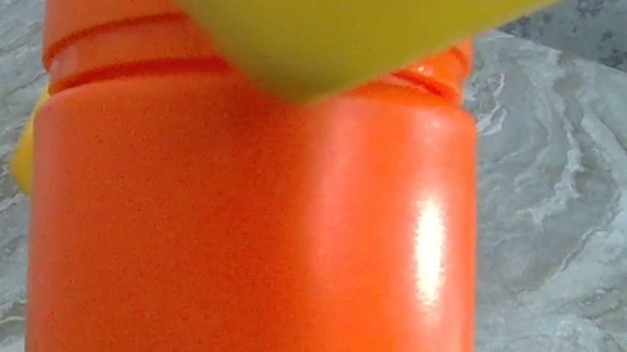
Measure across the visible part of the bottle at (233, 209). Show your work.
True size: about 4.7 cm
Endpoints: (32, 204), (474, 217)
Apparent size = sqrt((474 - 32)^2 + (217 - 204)^2) = 442 px
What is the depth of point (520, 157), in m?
0.464
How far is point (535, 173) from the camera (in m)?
0.454
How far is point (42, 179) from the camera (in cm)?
6.1
